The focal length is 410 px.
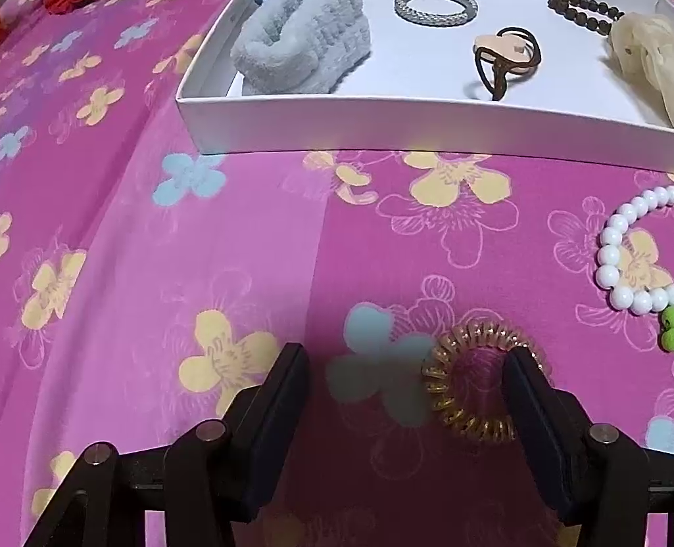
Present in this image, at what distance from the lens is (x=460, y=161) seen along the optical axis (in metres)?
0.163

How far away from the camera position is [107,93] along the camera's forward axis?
0.219m

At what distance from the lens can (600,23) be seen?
20.8cm

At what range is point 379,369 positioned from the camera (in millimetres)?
127

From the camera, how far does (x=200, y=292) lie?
0.146 meters

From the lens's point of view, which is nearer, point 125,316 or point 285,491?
point 285,491

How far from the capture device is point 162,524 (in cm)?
10.8

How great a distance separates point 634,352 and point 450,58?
0.583ft

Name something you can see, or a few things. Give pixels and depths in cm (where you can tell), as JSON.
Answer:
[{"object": "white tray", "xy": [411, 124], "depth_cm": 15.2}, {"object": "gold spiral hair tie", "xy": [461, 386]}]

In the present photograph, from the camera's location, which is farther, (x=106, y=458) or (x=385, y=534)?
(x=385, y=534)

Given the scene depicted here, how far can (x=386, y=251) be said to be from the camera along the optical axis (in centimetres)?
14.6

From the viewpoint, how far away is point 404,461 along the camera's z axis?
112 mm

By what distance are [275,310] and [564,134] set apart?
13.6 centimetres

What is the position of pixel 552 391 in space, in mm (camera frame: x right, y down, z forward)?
(52, 30, 87)

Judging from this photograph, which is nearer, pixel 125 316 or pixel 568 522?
pixel 568 522

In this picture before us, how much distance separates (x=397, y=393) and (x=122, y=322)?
106 millimetres

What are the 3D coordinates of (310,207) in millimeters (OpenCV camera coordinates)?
(-11, -26, 158)

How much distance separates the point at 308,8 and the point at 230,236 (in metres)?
0.106
